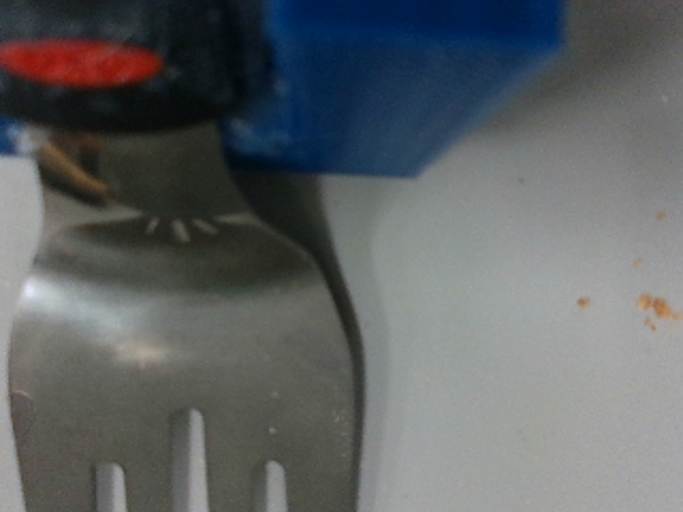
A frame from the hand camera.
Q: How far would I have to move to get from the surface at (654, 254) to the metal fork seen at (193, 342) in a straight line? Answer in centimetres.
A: roughly 5.8 centimeters
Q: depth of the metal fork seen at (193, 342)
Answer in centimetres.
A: I'd estimate 7.8 centimeters.
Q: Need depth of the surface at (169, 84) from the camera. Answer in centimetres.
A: The depth is 4.1 centimeters.
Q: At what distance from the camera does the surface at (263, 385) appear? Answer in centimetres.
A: Close to 8.1 centimeters.
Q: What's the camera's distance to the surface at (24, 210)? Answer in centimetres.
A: Roughly 7.8 centimeters from the viewpoint.
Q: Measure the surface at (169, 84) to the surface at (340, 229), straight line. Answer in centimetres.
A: Best guess: 4.1 centimeters.
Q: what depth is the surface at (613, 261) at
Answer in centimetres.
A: 8.3 centimeters, roughly.
